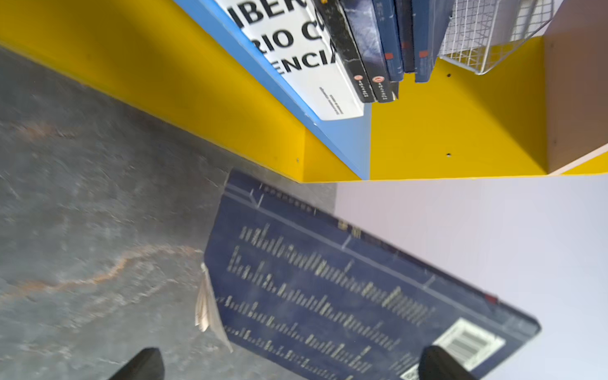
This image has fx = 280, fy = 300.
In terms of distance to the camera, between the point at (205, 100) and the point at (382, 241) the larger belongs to the point at (205, 100).
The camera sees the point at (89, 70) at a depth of 0.204 m.
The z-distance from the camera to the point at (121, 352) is 0.227 m.
